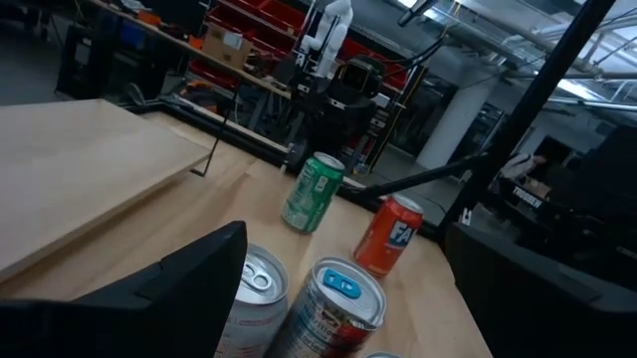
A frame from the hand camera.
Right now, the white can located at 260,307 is 9 centimeters from the gripper tips.
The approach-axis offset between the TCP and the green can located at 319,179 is 36 centimeters.
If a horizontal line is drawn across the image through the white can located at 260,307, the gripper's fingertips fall above it.
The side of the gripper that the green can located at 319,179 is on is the left.
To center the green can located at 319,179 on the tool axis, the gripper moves 1 centimeter left and 10 centimeters down.
